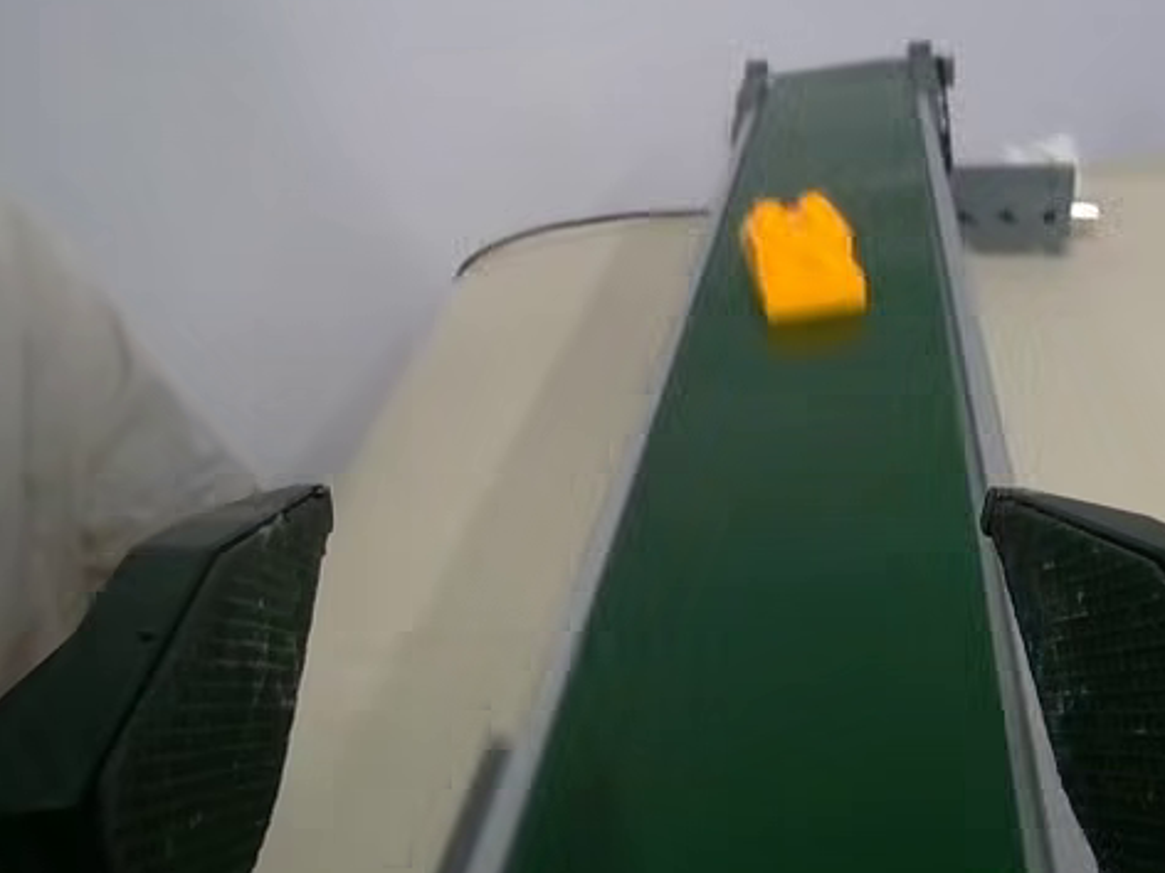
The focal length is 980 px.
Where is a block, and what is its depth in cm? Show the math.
Pixel: (803, 257)
Opposite edges: (751, 269), (856, 248)
Size in the image = √((856 - 751)² + (269 - 248)²) = 107 px
True size ≈ 3.5 cm
Depth = focal length · true size / size in the image = 980 · 3.5 / 107 = 32.1 cm
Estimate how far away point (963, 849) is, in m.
0.146
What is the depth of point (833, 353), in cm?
28.4
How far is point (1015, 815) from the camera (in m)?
0.150
